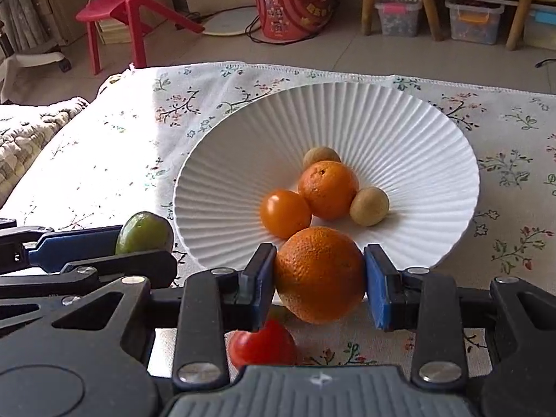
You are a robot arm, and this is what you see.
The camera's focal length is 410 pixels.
Input: To slide the small brown fruit located at (370, 207) away from the red tomato located at (272, 346), which way should I push it, left or right, from the camera's view?
1: left
2: right
Output: 2
Input: Scanning the image like a line of Arabic text, which would you come to first, the small brown fruit located at (370, 207) or the red tomato located at (272, 346)?
1: the small brown fruit
2: the red tomato
Output: 1
